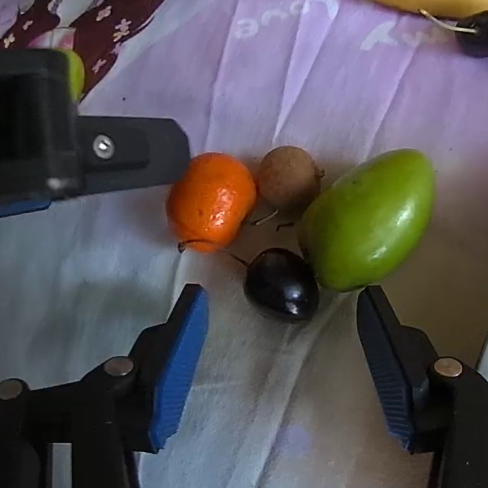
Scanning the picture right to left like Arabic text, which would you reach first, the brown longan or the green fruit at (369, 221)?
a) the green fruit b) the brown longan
a)
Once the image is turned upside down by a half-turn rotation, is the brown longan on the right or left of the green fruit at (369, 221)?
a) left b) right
b)
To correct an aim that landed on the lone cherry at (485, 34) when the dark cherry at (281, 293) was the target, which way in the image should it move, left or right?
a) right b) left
b)
